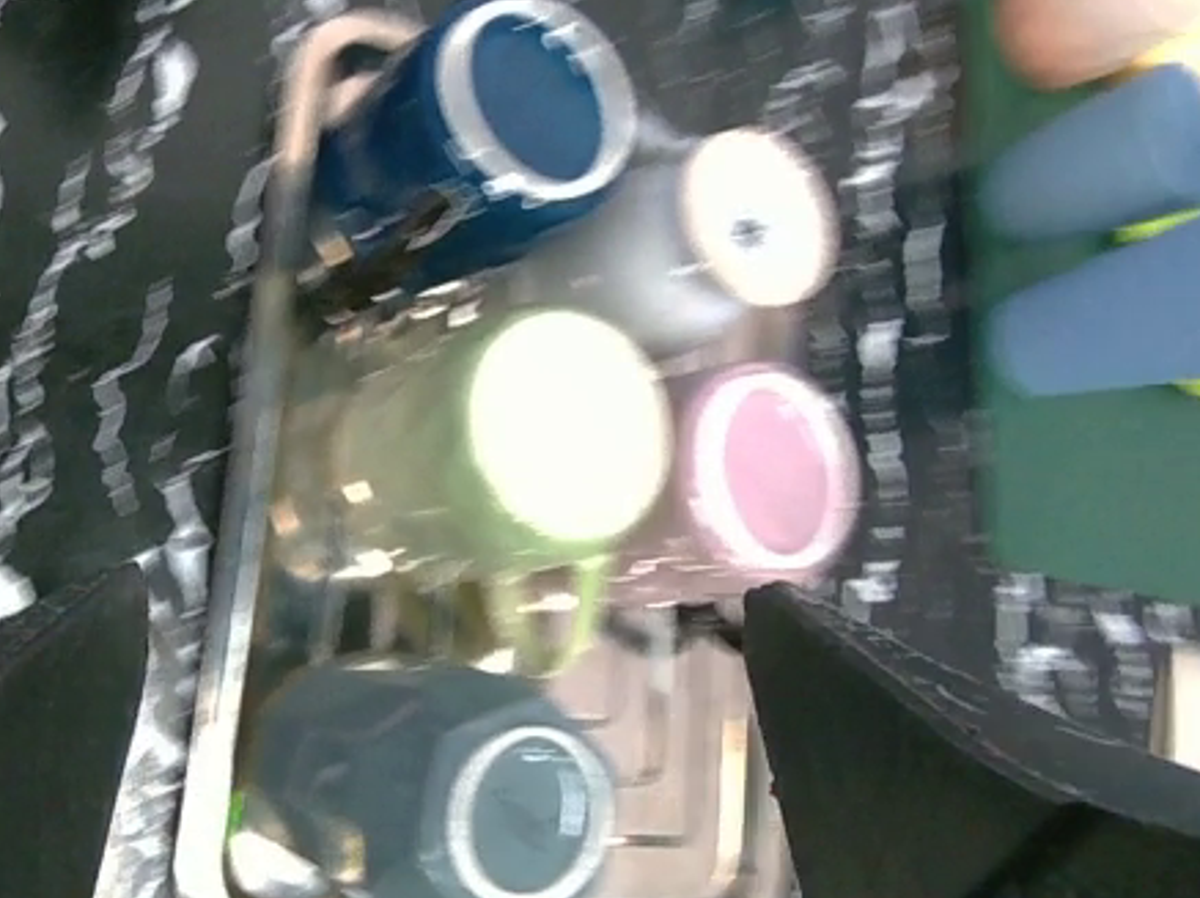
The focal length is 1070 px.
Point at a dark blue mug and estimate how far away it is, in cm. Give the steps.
Location: (495, 127)
Opposite edges: (410, 46), (534, 237)
Apparent size = sqrt((534 - 410)^2 + (237 - 46)^2) = 228 px
Real size ≈ 7.4 cm
Depth = focal length * real size / apparent size = 1070 * 7.4 / 228 = 34.7 cm
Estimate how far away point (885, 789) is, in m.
0.102
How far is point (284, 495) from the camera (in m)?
0.377
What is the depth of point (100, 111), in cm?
36.7
